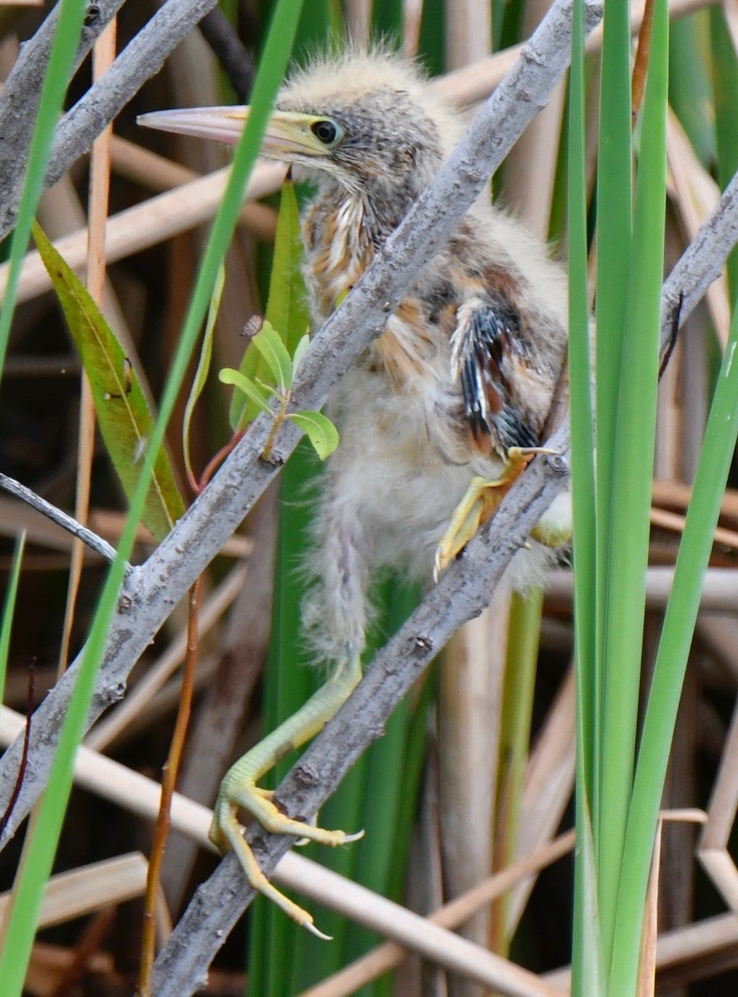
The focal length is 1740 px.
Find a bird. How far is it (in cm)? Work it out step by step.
Location: (403, 388)
Opposite edges: (319, 932), (415, 65)
Size in pixels = √((415 − 319)² + (932 − 65)²) = 872 px
Physical size ≈ 17.7 cm
Distance from the camera = focal length × physical size ÷ size in pixels = 1740 × 17.7 ÷ 872 = 35.3 cm
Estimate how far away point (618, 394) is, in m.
0.241
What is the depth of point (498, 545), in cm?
29.2
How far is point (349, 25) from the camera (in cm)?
38.5
